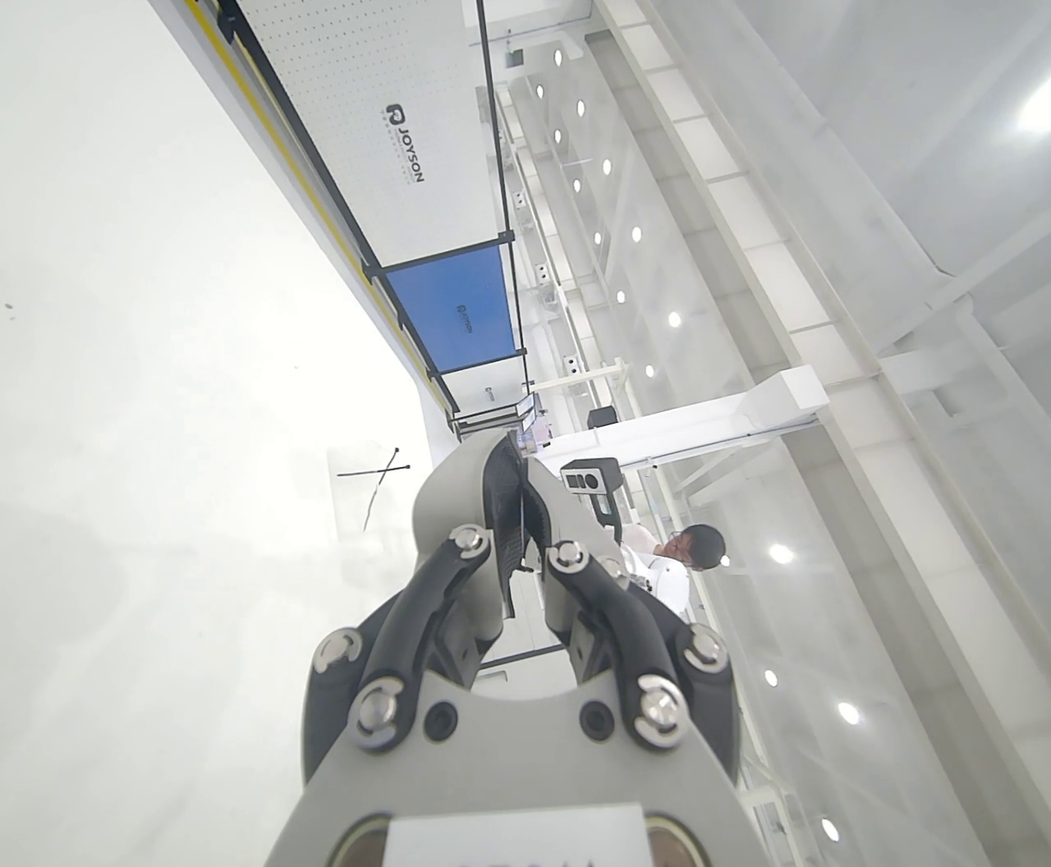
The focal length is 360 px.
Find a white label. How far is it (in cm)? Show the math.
Location: (575, 835)
Opposite edges: (388, 835), (645, 835)
Size in pixels = 645 - 388 = 257 px
True size ≈ 3.4 cm
Distance = focal length * true size / size in pixels = 360 * 3.4 / 257 = 4.8 cm
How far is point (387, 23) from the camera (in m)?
1.288
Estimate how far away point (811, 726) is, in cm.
349.3
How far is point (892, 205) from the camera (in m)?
2.859
